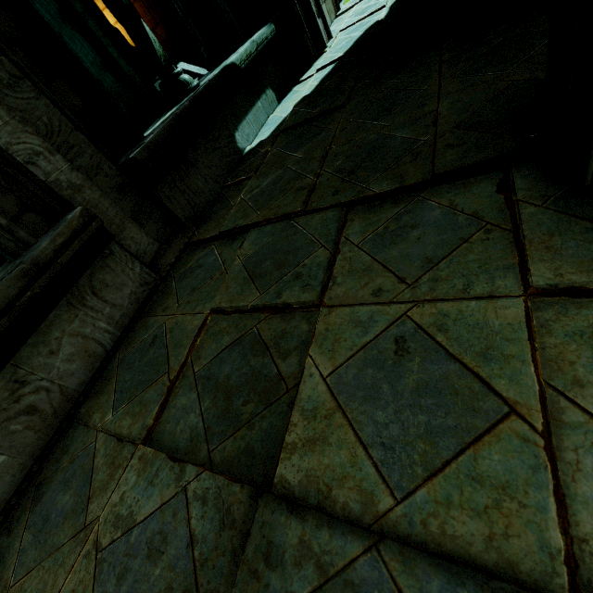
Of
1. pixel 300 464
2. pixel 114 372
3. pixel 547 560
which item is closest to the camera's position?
pixel 547 560

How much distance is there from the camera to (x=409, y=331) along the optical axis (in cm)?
113

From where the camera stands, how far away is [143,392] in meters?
1.70

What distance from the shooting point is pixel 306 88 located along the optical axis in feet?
12.7

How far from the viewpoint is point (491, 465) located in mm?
782

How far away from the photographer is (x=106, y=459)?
1540 mm

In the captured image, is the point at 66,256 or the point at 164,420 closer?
the point at 164,420

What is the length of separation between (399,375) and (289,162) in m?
2.13

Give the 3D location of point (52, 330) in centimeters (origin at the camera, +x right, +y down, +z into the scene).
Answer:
(-150, 21, 182)

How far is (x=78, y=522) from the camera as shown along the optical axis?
1.38m

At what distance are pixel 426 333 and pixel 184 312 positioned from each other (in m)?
1.57

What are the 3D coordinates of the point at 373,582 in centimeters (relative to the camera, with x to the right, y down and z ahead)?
(19, 72, 74)

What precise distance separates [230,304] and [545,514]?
60.8 inches

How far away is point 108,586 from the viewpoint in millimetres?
1101

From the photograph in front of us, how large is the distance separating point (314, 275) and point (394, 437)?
874mm

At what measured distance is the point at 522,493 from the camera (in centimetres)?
72

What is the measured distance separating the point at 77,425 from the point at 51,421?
14 centimetres

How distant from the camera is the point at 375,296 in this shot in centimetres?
133

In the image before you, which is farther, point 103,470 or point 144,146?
point 144,146

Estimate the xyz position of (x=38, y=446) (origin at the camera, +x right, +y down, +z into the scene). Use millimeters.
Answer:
(-1503, 871, 1727)

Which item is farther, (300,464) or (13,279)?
(13,279)

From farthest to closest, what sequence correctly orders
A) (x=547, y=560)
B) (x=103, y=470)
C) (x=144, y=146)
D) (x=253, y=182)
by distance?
(x=253, y=182) > (x=144, y=146) > (x=103, y=470) > (x=547, y=560)

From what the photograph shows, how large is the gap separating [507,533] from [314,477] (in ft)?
1.70
